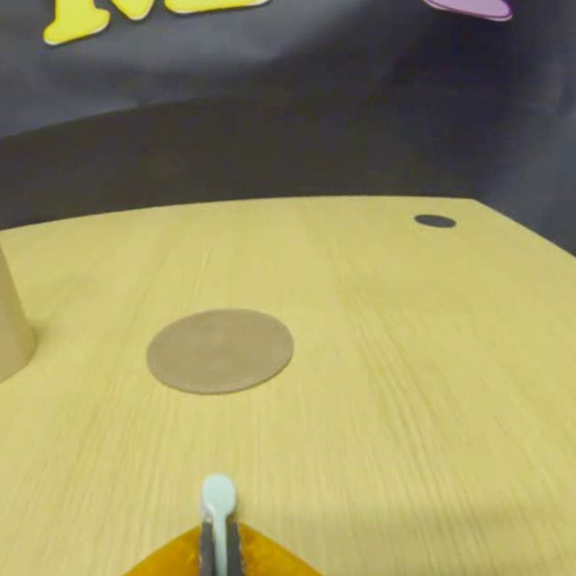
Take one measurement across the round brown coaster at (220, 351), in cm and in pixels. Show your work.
Real size ≈ 9.0 cm
Edges: (147, 351), (293, 351)
Apparent size = 293 - 147 = 146 px
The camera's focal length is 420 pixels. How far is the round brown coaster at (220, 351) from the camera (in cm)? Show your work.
Depth = focal length * real size / apparent size = 420 * 9.0 / 146 = 25.9 cm
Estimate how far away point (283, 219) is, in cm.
49.1
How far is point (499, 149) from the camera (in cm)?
46.8
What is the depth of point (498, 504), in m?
0.137
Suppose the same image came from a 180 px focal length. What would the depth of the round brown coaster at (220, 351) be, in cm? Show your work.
Depth = focal length * real size / apparent size = 180 * 9.0 / 146 = 11.1 cm
